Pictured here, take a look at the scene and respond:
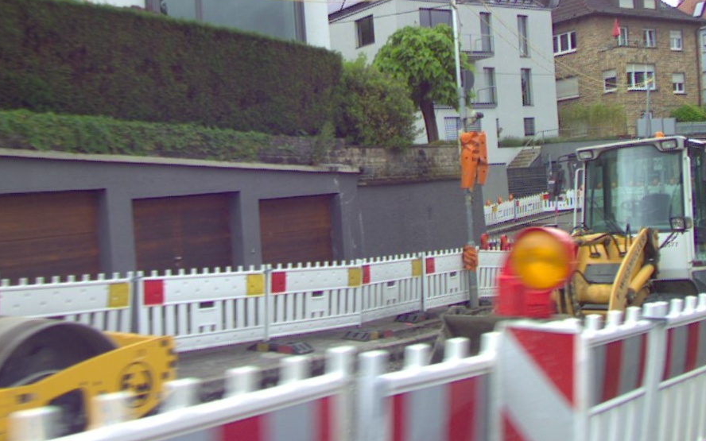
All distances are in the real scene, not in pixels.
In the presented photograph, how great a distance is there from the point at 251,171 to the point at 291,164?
35.5 inches

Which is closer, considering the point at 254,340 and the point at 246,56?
the point at 254,340

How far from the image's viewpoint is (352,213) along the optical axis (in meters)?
14.8

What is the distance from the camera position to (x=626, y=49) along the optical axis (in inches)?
2141

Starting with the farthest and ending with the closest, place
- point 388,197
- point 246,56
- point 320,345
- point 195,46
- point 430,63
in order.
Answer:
1. point 430,63
2. point 388,197
3. point 246,56
4. point 195,46
5. point 320,345

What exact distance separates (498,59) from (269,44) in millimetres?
37041

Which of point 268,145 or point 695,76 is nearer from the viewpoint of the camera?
point 268,145

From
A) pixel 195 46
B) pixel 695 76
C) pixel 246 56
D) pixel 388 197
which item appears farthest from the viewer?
pixel 695 76

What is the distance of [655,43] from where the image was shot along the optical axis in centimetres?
5631

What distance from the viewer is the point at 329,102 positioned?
15102 mm

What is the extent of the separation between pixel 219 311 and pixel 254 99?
4.71 m

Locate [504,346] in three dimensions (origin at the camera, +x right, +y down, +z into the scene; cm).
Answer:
(160, 132, 901)

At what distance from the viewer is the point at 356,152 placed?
50.6 feet

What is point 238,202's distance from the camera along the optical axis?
41.4ft

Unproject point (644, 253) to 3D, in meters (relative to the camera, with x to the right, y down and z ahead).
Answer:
(3.30, 0.37, 9.84)

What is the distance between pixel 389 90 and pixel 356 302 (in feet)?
18.0

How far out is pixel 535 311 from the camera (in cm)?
830

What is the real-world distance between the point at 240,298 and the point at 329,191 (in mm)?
4814

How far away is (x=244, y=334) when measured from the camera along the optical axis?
33.8 feet

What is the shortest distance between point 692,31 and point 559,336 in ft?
195

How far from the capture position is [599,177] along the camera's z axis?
10950 millimetres

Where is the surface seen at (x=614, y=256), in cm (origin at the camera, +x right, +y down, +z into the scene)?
(303, 40, 1005)

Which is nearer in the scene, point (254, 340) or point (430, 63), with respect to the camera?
point (254, 340)
